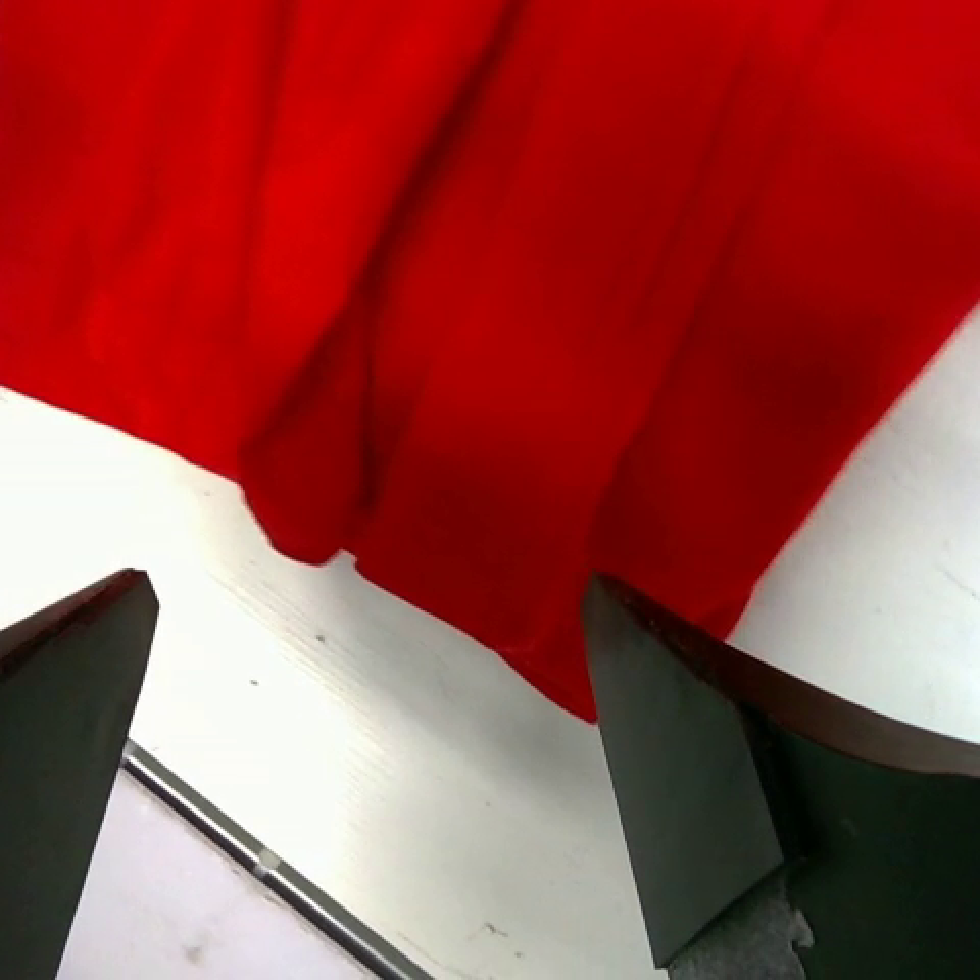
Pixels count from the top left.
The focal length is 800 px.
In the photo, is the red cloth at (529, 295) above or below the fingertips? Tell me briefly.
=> The red cloth at (529, 295) appears above the fingertips in the photo.
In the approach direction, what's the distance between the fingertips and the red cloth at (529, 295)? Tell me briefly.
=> I'd say 49 mm.
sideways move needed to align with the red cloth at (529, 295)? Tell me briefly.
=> Around 31 mm to the right.
